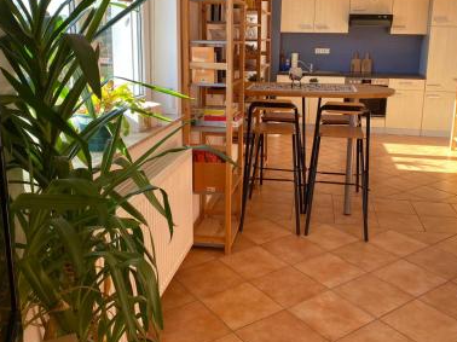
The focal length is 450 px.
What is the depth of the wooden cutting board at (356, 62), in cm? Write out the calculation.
Edges: (356, 51), (355, 73)
Actual size ≈ 35.7 cm
Size in the image = √((356 - 355)² + (73 - 51)²) = 22 px
Distance = focal length · actual size / size in the image = 450 · 35.7 / 22 = 730.2 cm
